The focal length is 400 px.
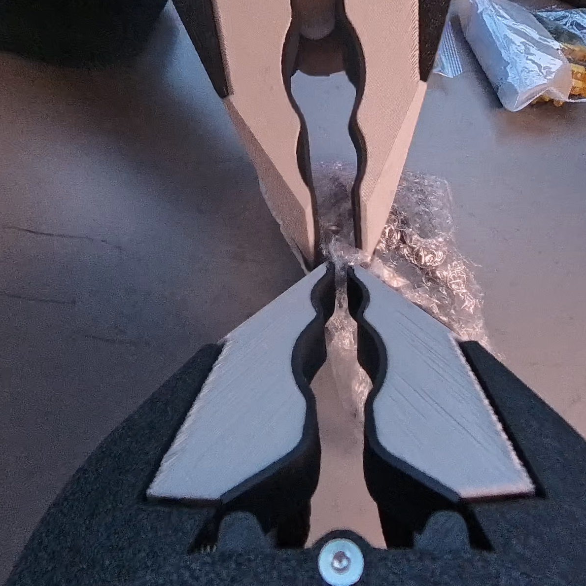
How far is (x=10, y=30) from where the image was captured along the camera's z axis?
0.898 ft

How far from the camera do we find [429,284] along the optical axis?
162 mm

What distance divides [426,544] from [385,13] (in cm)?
14.5

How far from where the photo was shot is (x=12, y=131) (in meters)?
0.26

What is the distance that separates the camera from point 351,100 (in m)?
0.30

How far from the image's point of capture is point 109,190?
24.4 centimetres

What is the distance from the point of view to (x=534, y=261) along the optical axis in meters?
0.25

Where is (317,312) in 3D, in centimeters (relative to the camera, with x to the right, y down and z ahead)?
(0.8, 0.6, 10.8)

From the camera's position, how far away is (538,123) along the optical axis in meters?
0.32

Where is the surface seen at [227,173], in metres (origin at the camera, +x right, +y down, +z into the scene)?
(-0.037, -0.073, 0.259)

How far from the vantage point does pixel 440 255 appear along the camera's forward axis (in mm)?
169

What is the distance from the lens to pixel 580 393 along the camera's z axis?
0.691 ft

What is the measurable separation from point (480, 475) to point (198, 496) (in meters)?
0.05

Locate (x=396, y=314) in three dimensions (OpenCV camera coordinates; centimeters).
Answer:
(2.9, 0.6, 10.4)
